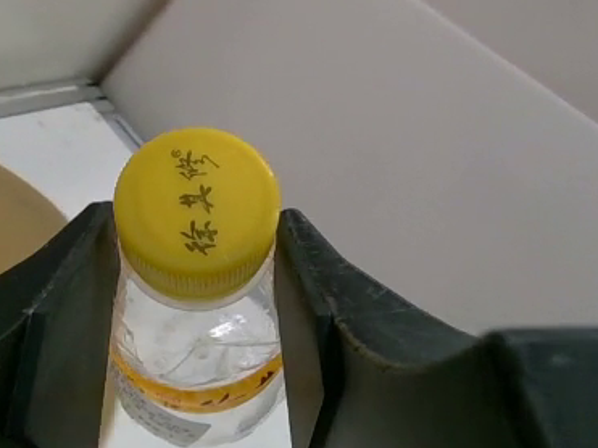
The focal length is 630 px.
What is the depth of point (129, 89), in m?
0.987
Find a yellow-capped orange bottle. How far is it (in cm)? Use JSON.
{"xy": [194, 355], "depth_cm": 14.8}
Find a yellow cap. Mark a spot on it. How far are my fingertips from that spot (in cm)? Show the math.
Where the fingertips would meet: pixel (197, 219), depth ≈ 14.9 cm
Yellow cap: pixel (197, 194), depth ≈ 12.1 cm
Forward = object depth − fingertip depth = 12.1 − 14.9 = -2.8 cm
Right of the fingertips ≈ 0.1 cm
Down from the fingertips ≈ -0.8 cm
Distance = √(forward² + right² + down²) = √((-2.8)² + 0.1² + (-0.8)²) = 2.9 cm
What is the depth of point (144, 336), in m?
0.147
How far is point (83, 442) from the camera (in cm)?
10.2
